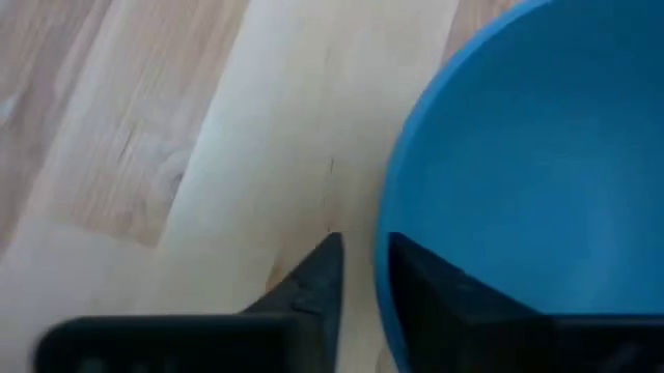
### The spot at 255,55 — depth? In centimetres, please.
13.5 cm

### Tell me by how much the spot at 460,27 is farther from the camera than the spot at 35,299. In centimetres, please.
5.2 cm

### Is it the spot at 620,268 or the spot at 64,127 that's farther from the camera?
The spot at 620,268

### Please tell me the depth of the spot at 348,41 as seen from the camera. In centimetres, please.
14.7 cm

### Depth of the spot at 192,270 from the viewer? In centimetres, please.
12.8 cm

